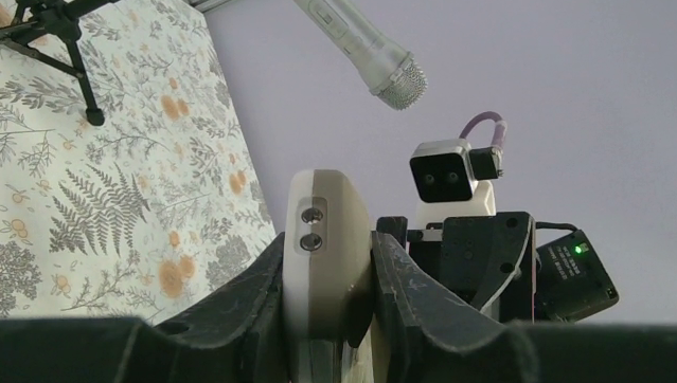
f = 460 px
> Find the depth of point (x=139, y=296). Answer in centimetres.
Approximately 48.3 cm
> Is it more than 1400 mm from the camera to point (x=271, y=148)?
No
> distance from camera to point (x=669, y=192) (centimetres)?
Approximately 77.3 cm
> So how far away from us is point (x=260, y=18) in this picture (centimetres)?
Approximately 91.9 cm
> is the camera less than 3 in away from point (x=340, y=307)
No
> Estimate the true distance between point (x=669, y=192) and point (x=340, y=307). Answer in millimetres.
Approximately 882 mm
